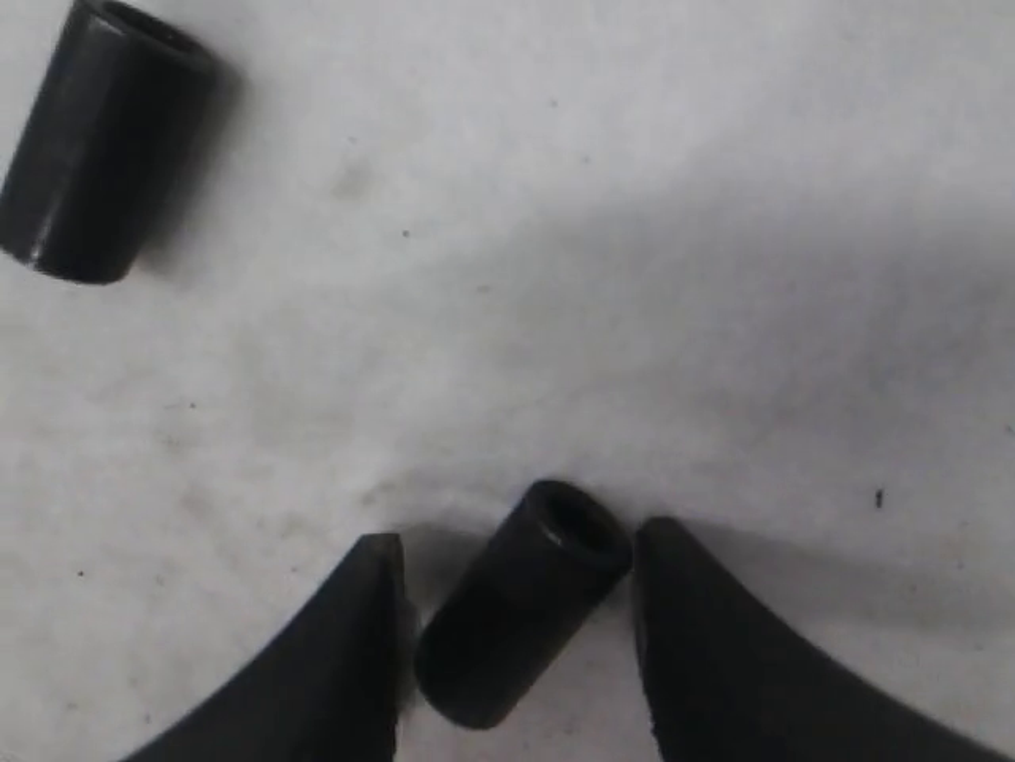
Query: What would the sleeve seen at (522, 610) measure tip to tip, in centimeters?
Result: 3.9
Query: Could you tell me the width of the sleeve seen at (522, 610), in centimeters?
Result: 1.8
